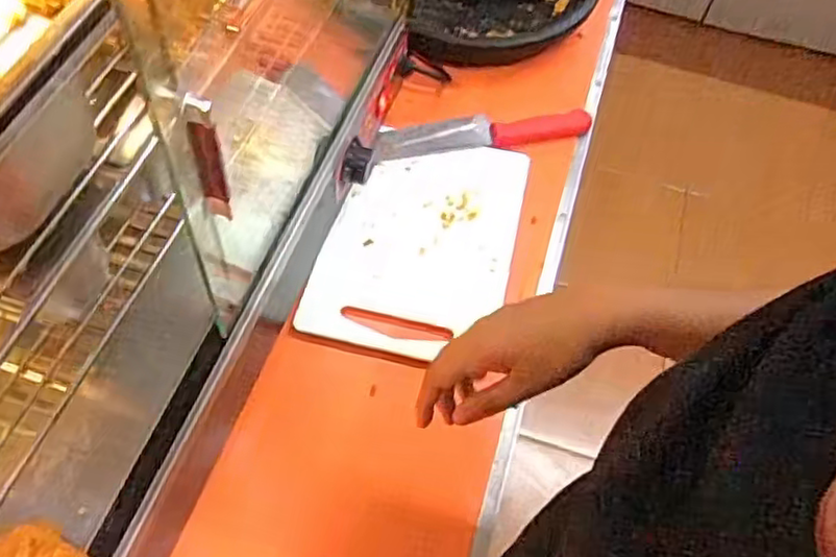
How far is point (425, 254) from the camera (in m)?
0.807
